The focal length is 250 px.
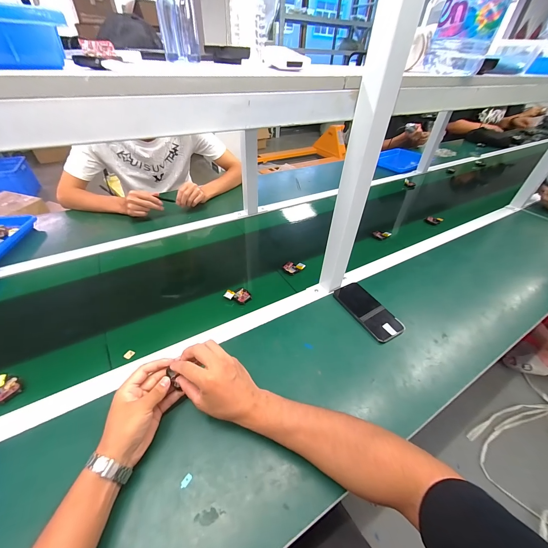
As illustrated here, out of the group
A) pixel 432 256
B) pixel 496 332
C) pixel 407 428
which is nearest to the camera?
pixel 407 428

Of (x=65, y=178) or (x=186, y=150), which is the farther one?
(x=186, y=150)

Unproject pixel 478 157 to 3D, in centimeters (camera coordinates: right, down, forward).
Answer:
(108.8, -62.1, 133.5)

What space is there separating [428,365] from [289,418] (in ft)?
0.996

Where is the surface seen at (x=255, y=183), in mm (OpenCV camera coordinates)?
(-60, -293, 808)

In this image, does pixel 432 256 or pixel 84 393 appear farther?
pixel 432 256

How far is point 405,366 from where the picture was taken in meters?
0.473

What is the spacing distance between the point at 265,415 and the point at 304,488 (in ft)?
0.360

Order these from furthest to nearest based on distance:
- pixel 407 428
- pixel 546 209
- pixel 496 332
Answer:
pixel 546 209, pixel 496 332, pixel 407 428

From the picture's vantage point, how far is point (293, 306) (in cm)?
56.6

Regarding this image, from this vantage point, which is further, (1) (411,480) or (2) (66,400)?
(2) (66,400)

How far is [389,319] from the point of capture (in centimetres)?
53.0

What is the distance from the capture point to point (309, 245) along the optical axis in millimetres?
917

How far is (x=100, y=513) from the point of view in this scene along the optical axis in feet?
0.928

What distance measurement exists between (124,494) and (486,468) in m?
1.167

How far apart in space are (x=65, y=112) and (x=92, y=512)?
415 millimetres

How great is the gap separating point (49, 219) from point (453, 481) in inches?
45.02

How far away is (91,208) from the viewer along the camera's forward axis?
0.828m

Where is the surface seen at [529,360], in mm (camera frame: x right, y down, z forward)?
(1077, 365, 1055)

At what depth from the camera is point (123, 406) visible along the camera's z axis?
13.31 inches

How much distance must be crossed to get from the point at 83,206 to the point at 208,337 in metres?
0.695

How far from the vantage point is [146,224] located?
0.846 meters

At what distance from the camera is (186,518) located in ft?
1.023
